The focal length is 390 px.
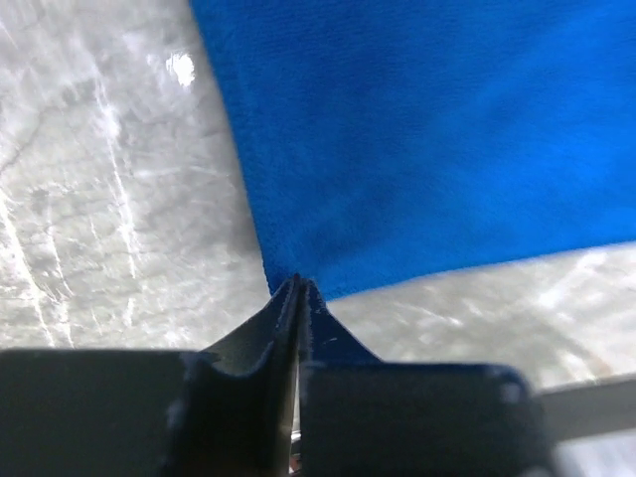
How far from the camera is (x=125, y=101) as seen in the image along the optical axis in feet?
0.345

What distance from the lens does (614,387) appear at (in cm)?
29.1

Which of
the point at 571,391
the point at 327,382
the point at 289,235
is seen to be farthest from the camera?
the point at 571,391

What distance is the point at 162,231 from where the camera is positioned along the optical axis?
13.9cm

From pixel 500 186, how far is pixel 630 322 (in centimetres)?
15.9

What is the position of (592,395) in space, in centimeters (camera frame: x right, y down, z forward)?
(21.3, 11.9, 29.6)

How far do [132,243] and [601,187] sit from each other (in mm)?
176

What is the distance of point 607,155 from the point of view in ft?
0.445

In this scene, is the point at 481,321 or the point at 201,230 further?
the point at 481,321

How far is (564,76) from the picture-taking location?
115 mm

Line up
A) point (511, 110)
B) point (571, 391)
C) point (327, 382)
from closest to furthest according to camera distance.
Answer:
point (327, 382) → point (511, 110) → point (571, 391)

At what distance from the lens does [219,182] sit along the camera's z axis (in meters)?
0.127

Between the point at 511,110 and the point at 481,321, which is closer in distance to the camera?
the point at 511,110

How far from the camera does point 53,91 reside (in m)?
0.101

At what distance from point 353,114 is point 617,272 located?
0.163m

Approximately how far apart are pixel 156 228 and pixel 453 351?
176 mm

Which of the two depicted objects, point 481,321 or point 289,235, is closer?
point 289,235

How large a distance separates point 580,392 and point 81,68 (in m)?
0.360

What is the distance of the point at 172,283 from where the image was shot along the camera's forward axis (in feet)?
0.520

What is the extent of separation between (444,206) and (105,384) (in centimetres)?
13.2

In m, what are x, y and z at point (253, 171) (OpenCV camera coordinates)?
(-0.020, -0.022, 0.124)

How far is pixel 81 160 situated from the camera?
0.380ft

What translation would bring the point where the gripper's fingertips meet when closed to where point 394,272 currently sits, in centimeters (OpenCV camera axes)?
(3.9, -0.4, 1.6)

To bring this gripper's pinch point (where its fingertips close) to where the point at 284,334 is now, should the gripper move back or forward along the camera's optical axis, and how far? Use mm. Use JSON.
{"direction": "back", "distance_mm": 59}

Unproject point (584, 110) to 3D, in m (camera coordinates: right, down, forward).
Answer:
(0.086, -0.042, 0.123)

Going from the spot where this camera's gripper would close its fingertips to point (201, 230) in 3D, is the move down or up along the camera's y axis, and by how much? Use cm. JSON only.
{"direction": "up", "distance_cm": 2.2}

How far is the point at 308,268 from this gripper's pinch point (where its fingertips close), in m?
0.009
